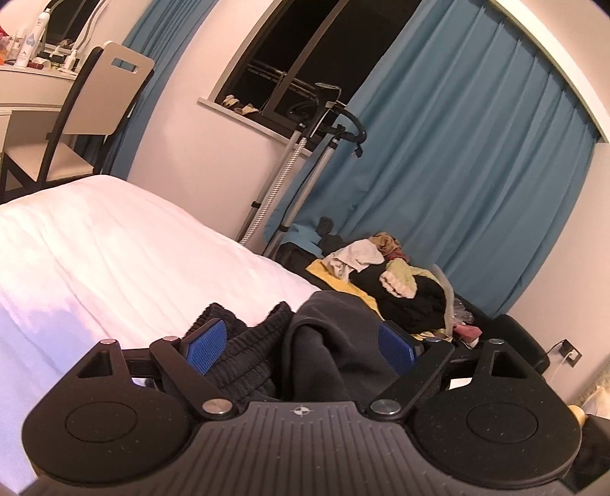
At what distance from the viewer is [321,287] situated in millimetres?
1028

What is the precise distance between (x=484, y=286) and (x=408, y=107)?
3.977 feet

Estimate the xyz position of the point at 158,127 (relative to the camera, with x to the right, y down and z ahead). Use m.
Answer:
(-0.826, -0.743, 1.389)

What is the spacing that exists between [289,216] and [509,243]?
4.587ft

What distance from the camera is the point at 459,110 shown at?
4.038 feet

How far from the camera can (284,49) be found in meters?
1.337

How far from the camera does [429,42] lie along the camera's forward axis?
3.579ft

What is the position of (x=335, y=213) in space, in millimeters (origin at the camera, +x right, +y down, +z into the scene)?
(184, -225, 1506)

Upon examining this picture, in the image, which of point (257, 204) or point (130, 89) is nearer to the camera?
point (130, 89)

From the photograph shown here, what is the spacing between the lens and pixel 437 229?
148.9 cm

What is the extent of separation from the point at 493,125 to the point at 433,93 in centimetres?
42.2

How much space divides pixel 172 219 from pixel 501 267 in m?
1.873

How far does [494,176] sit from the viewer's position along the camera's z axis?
1343 mm

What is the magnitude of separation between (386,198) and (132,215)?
51.54 inches

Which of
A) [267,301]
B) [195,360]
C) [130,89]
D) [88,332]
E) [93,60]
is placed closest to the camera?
[195,360]

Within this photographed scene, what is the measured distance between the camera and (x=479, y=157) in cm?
132.6

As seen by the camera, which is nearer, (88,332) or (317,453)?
(317,453)

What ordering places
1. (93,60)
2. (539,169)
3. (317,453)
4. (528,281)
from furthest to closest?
1. (528,281)
2. (539,169)
3. (93,60)
4. (317,453)

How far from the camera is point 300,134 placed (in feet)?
3.838

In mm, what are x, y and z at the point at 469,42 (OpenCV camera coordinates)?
(961, -1212, 1067)

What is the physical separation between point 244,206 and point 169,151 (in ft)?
1.856

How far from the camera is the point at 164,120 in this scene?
4.517 ft

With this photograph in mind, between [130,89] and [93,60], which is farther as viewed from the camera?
[130,89]
